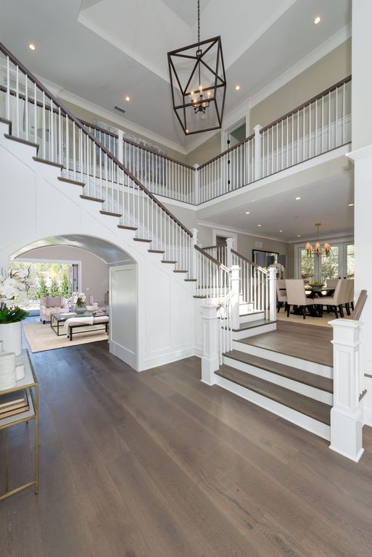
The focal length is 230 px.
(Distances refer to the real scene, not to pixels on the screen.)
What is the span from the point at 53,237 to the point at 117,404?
7.94 ft

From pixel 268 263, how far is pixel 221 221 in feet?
10.8

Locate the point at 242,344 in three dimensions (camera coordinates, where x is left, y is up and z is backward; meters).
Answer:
(-0.90, -1.05, -3.62)

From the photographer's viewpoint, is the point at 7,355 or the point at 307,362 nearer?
the point at 7,355

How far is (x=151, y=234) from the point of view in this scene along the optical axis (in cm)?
419

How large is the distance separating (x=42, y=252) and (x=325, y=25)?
10538 mm

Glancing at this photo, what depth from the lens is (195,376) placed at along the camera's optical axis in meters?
3.53

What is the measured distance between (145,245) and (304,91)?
5244 millimetres

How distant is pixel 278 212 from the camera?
562 centimetres

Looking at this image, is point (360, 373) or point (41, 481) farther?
point (360, 373)

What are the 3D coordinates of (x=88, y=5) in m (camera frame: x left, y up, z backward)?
(1.80, 5.06, -4.19)

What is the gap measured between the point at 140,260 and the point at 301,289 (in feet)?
13.0

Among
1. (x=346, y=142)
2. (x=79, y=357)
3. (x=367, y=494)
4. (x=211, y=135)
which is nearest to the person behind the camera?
(x=367, y=494)

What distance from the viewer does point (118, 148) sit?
4422 mm

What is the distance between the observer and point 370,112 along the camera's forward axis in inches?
99.2

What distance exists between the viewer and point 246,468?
183cm

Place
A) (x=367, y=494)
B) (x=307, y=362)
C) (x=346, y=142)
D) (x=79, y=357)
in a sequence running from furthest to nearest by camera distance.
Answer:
1. (x=79, y=357)
2. (x=346, y=142)
3. (x=307, y=362)
4. (x=367, y=494)

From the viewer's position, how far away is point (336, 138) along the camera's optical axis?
3.93m

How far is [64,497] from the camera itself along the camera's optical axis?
1585 mm

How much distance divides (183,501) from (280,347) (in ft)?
7.77

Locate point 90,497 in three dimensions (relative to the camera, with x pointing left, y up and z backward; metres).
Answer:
(0.67, -1.54, -1.59)

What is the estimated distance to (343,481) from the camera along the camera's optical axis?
1.71 metres
